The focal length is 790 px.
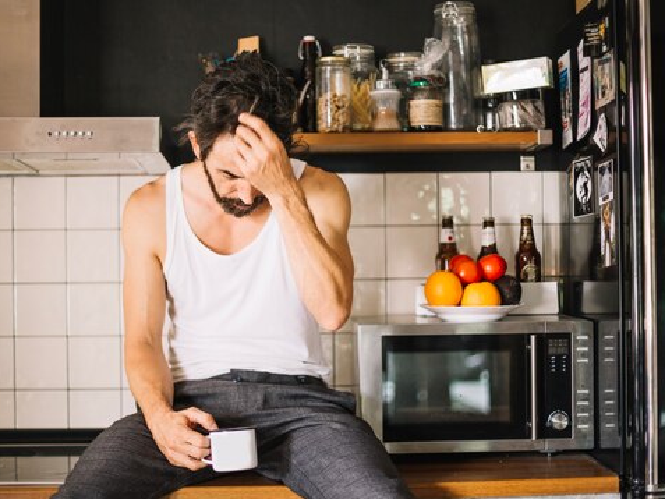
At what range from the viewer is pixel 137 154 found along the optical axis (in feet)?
5.73

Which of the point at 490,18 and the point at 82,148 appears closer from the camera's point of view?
the point at 82,148

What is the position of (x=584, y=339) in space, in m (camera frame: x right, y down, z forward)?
(0.58, 0.21, 1.84)

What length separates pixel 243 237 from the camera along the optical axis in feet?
5.46

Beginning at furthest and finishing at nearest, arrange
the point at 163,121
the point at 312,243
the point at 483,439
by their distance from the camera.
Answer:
the point at 163,121 → the point at 483,439 → the point at 312,243

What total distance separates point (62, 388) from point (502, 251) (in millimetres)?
1304

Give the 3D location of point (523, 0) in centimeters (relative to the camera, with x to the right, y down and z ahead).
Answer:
(55, -72, 231)

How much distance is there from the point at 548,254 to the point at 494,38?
64 cm

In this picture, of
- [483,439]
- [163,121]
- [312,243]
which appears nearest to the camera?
[312,243]

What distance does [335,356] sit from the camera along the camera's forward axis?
2.25 meters

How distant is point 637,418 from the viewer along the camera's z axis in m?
1.72

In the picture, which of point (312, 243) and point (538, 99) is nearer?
point (312, 243)

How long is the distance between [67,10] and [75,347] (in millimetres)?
950

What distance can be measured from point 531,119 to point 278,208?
94cm

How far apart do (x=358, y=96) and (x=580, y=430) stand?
100 cm

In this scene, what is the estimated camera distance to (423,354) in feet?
6.01

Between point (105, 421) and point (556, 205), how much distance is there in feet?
4.65

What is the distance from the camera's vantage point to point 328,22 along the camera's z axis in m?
2.26

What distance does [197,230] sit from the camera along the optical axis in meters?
1.65

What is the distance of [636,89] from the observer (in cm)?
171

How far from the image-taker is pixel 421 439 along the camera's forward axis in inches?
71.6

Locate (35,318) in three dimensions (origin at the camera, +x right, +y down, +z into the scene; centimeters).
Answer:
(-83, 19, 219)

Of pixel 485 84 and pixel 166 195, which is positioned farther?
pixel 485 84
